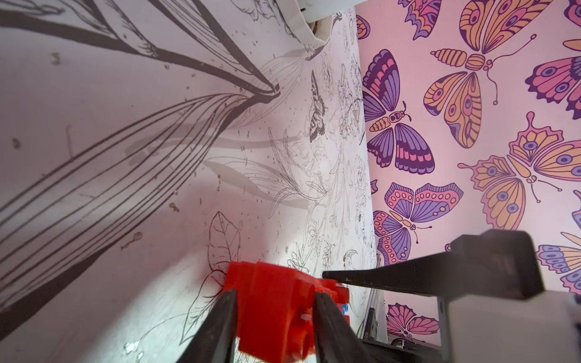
distance from camera to pixel (157, 280) = 9.8 centimetres
distance between pixel (248, 46) and pixel (468, 9) = 61.4 centimetres
depth margin pixel (415, 249) over pixel (341, 33) = 24.8 centimetres
closest between pixel (75, 169) and pixel (248, 46) = Pixel (75, 169)
